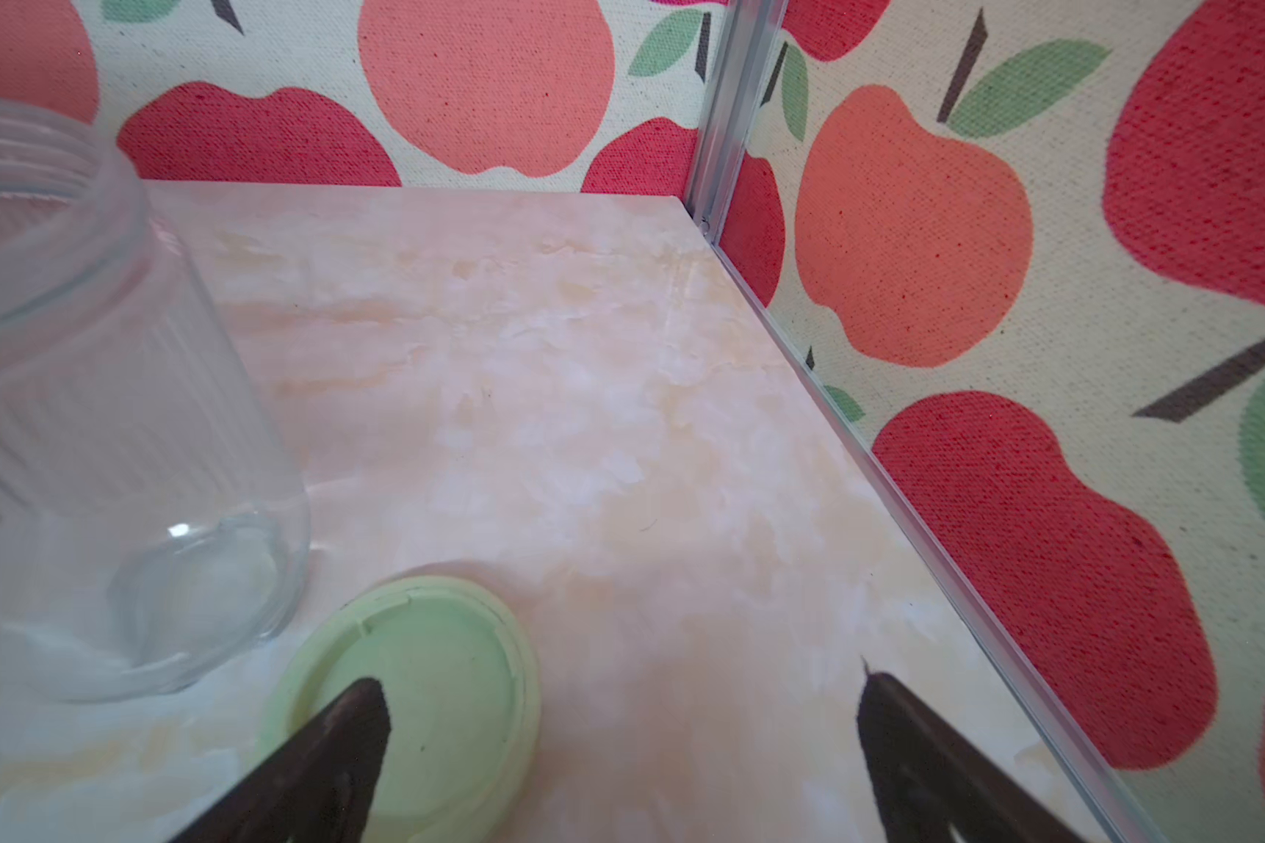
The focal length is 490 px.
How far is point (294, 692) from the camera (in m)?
0.148
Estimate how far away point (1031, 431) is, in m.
0.267
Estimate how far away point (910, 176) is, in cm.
32.1
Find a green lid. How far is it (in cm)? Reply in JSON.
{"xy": [430, 634], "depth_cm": 16.8}
